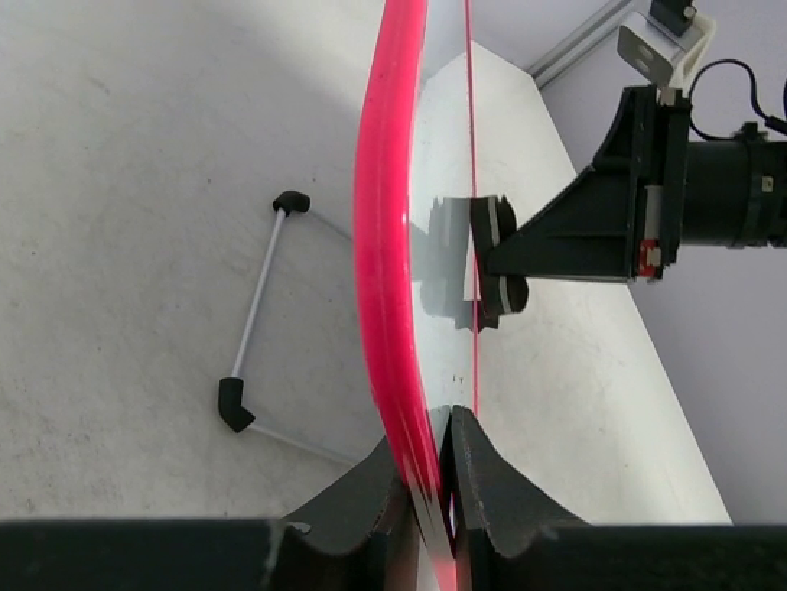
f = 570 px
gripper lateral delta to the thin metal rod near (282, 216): left 0.093 m
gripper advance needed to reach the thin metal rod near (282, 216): 0.197 m
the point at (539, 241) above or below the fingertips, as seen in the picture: above
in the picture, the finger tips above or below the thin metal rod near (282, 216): below
